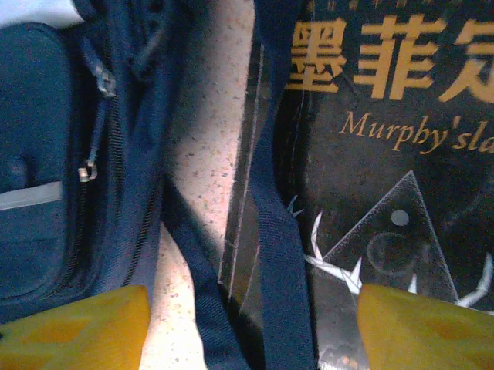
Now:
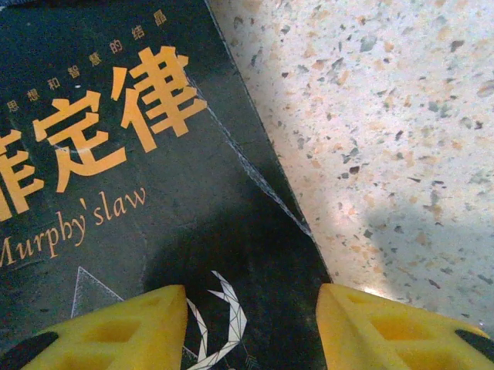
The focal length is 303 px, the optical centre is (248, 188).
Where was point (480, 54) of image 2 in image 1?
out of view
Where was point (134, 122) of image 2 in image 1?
out of view
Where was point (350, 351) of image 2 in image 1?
on the gripper
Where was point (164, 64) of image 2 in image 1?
out of view
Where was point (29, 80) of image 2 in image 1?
out of view
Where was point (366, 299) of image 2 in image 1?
on the gripper
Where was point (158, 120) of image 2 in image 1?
out of view
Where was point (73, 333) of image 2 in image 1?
on the gripper
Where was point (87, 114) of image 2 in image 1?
out of view
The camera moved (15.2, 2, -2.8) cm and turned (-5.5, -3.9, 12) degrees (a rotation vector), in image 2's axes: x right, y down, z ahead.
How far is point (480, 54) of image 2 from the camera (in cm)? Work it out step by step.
Match in image 1: out of view, so can't triangulate
Depth ~ 6.7 cm
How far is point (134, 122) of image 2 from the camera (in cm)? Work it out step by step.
Match in image 1: out of view, so can't triangulate
Depth ~ 9.5 cm
